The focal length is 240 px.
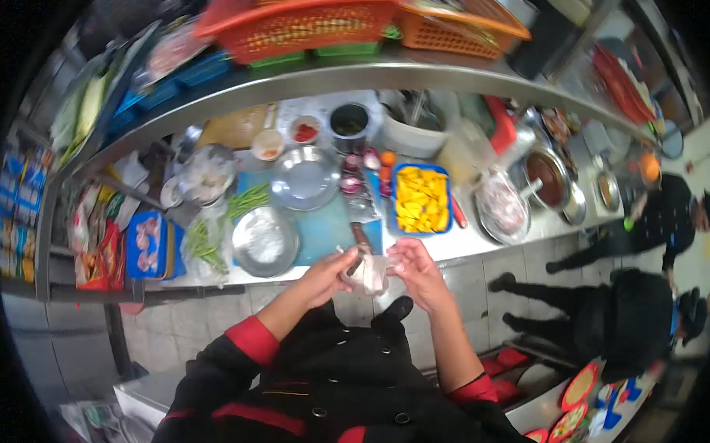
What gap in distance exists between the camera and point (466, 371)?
0.35 meters

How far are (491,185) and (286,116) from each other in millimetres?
705

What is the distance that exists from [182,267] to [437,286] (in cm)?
74.2

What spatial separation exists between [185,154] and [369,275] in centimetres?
87.2

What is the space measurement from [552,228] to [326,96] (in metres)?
0.99

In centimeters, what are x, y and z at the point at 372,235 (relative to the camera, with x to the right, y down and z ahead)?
(4.9, 3.8, 65.7)

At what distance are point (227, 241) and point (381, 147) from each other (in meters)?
0.56

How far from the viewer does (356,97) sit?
75.3 cm

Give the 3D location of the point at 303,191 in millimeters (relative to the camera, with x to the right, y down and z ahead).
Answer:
(-146, -87, 671)

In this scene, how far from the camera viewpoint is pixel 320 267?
0.43 metres

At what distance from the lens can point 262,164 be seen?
2.405 ft

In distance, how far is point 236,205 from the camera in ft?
2.24

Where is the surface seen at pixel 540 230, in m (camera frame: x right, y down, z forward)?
(0.679, 0.029, 0.689)

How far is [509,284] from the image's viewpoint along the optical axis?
136.4 cm

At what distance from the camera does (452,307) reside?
38.7cm

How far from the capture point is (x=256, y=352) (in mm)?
351

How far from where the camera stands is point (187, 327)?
1.39 m

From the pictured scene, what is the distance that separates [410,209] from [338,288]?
1.063 ft
